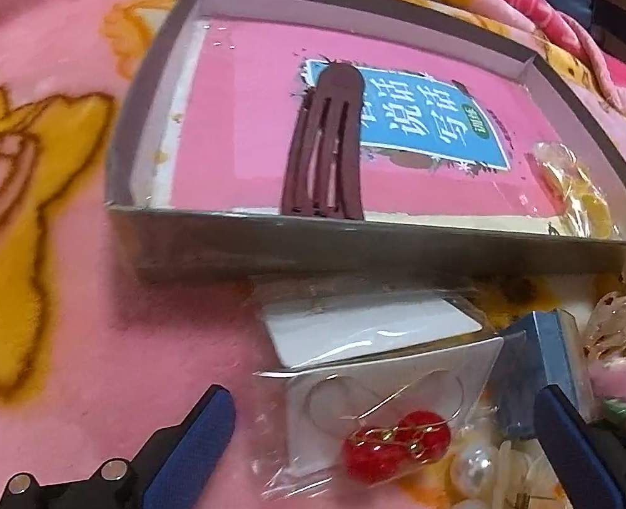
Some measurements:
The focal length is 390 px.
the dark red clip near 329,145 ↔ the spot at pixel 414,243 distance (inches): 2.8
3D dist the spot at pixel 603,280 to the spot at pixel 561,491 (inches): 5.8
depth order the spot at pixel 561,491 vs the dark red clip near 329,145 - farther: dark red clip near 329,145
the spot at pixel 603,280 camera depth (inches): 7.2
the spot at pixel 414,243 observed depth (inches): 4.8
